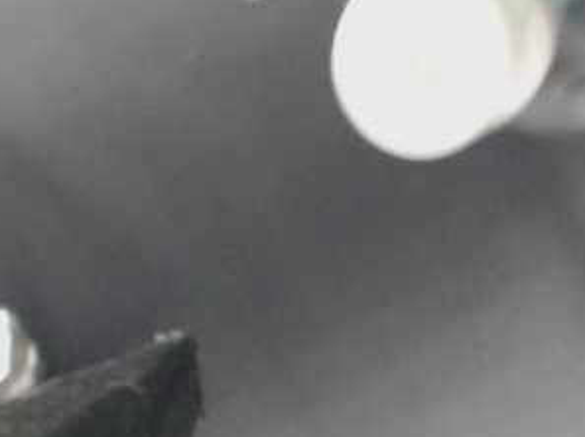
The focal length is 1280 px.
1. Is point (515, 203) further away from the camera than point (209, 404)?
no
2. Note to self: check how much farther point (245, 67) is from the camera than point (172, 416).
roughly 314 mm
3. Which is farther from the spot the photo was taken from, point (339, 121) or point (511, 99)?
point (339, 121)
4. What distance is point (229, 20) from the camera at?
roughly 457 mm
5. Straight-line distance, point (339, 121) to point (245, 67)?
roughly 40 mm
